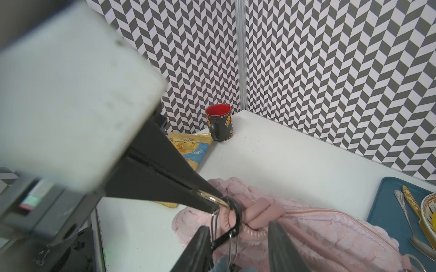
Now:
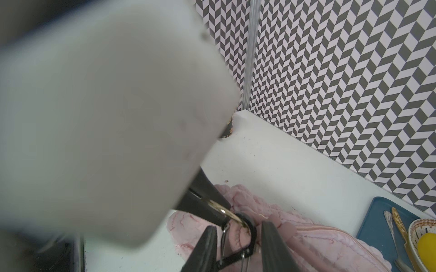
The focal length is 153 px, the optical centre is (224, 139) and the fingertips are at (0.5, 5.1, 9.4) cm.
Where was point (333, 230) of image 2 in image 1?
[330, 211]
